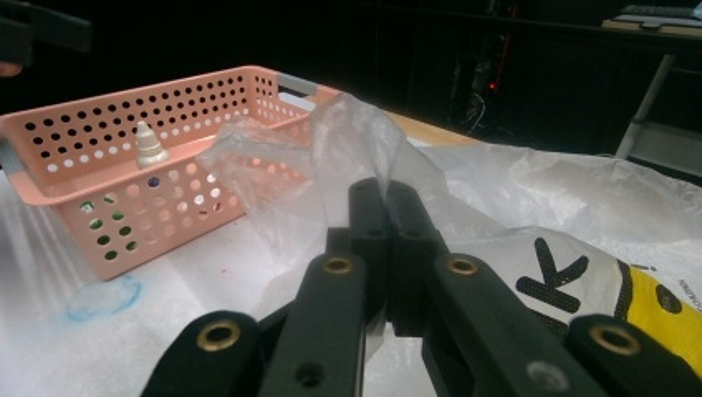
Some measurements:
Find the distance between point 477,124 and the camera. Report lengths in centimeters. 193.2
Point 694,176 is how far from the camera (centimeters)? 127.3
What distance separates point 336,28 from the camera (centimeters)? 136.0
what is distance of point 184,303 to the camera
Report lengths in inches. 10.1
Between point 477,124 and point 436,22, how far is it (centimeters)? 93.7
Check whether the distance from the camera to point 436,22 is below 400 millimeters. No
